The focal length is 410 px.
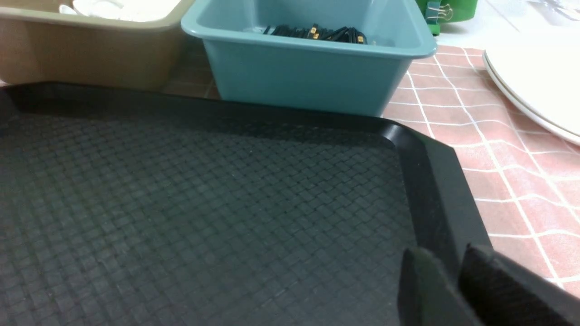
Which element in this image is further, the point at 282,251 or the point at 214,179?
the point at 214,179

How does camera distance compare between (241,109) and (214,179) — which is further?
(241,109)

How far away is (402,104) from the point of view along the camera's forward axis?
0.47m

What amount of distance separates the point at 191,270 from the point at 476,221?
0.20 meters

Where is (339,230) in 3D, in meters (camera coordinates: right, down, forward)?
(0.031, 0.045, 0.309)

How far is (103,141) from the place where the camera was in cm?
37.1

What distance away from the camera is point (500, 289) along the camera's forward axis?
0.09 m

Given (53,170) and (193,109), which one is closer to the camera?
(53,170)

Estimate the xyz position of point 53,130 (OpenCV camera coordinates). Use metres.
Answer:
(-0.224, -0.037, 0.378)

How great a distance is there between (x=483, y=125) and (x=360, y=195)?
19.7cm

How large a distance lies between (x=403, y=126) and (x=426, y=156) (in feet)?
0.21

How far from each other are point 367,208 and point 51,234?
0.23 metres

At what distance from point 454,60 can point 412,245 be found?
371 millimetres

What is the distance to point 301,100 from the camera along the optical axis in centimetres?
42.0

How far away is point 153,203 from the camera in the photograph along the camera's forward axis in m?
0.32

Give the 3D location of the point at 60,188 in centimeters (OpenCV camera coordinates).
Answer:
(-18.4, 1.4, 32.0)

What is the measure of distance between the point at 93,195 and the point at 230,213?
106 mm

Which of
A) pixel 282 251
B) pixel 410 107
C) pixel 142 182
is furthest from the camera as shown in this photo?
pixel 410 107

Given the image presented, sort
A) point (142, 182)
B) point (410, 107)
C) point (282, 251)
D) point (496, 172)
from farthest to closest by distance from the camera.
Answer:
point (410, 107) → point (496, 172) → point (142, 182) → point (282, 251)

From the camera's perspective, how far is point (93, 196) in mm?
314

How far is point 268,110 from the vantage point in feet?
1.37

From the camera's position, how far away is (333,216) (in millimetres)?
320

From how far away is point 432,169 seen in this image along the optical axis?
1.086ft
